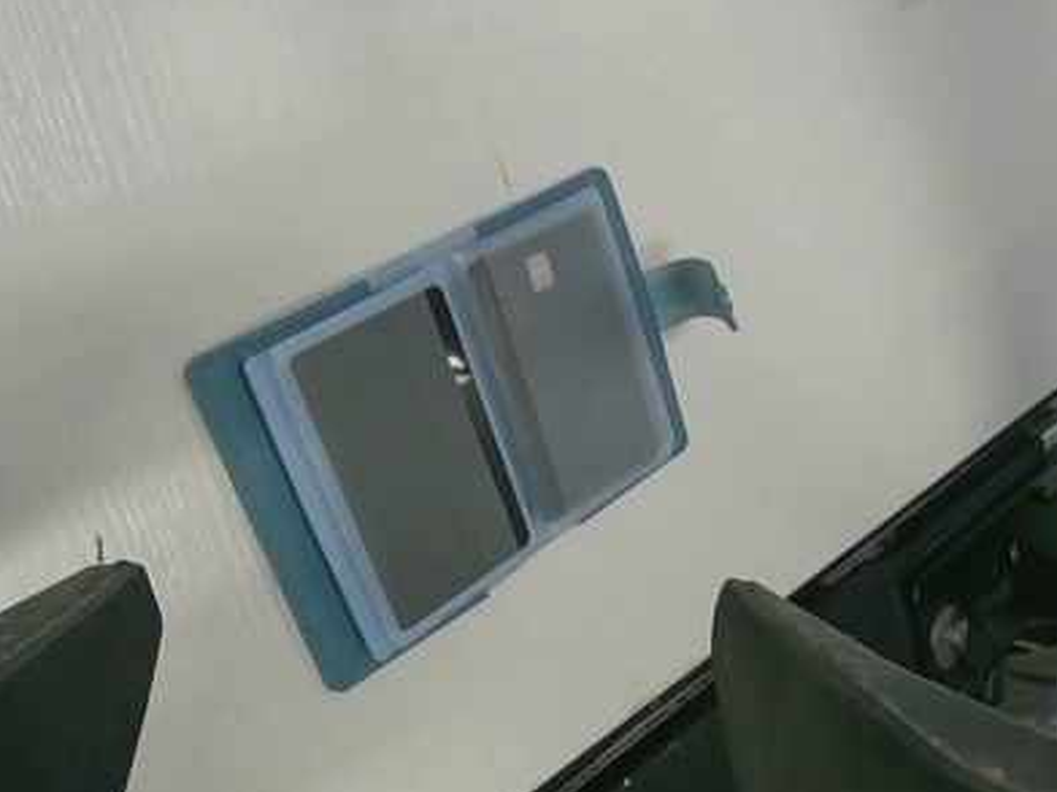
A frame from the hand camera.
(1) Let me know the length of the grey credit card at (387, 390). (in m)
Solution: 0.084
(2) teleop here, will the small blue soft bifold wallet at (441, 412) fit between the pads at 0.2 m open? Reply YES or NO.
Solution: YES
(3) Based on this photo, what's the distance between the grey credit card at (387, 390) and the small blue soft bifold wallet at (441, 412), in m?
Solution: 0.019
